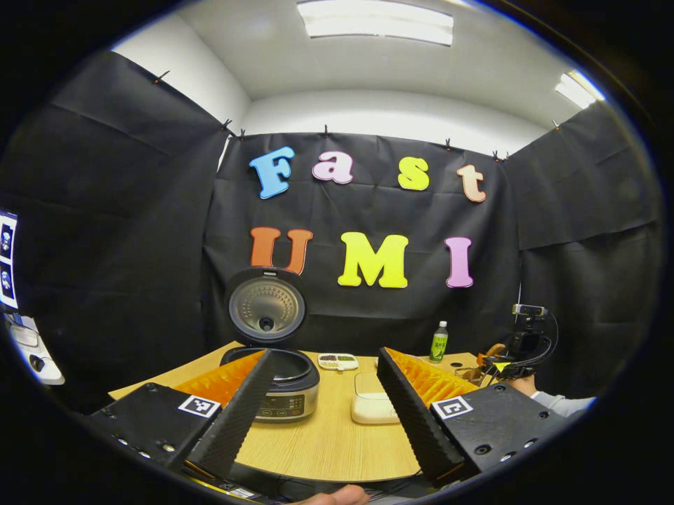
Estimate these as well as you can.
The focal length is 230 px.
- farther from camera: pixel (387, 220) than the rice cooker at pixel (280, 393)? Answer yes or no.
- yes
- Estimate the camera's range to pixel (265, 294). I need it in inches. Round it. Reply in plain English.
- Roughly 21 inches.
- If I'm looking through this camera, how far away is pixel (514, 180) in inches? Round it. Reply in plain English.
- 43 inches.
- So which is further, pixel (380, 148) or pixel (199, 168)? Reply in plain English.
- Pixel (380, 148), it's more distant.
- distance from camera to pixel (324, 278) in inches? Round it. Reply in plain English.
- Looks like 43 inches.
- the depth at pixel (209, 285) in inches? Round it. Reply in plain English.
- 41 inches, roughly.
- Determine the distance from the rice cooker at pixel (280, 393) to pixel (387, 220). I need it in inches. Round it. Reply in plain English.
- ~41 inches
